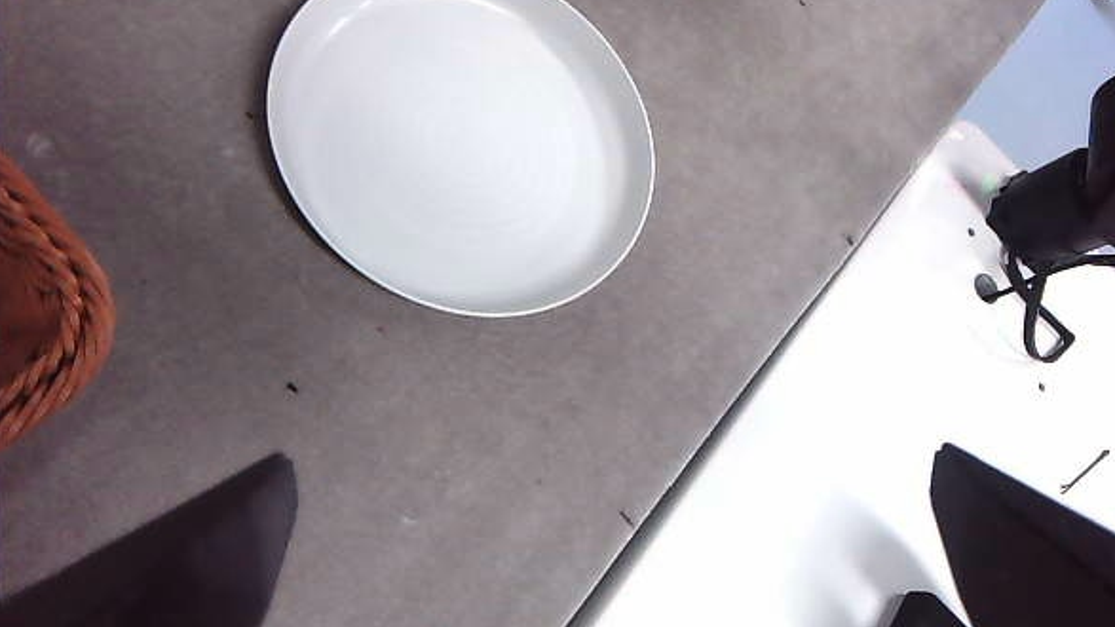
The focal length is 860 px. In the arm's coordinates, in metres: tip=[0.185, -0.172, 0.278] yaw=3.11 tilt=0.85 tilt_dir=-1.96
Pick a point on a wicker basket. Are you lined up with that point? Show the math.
Wicker basket: pixel (42, 293)
Going straight down, the gripper lands at: (377, 593)
Error right in the picture ≈ -0.124 m
Error up in the picture ≈ 0.083 m
Picture right, in the arm's axes = (cos(yaw), sin(yaw)) = (cos(3.11), sin(3.11)) = (-1.000, 0.032)
Picture up, in the arm's axes = (-sin(yaw), cos(yaw)) = (-0.032, -1.000)
Move = error right × picture right + error up × picture up = -0.124 × (-1.000, 0.032) + 0.083 × (-0.032, -1.000) = (0.121, -0.087) m
Goal = tip + move = (0.185, -0.172) + (0.121, -0.087) = (0.306, -0.259) m
Distance to move = √(0.121² + (-0.087)²) = 0.149 m
Lined up (within 0.02 m)? 0.149 ≥ 0.02, so no
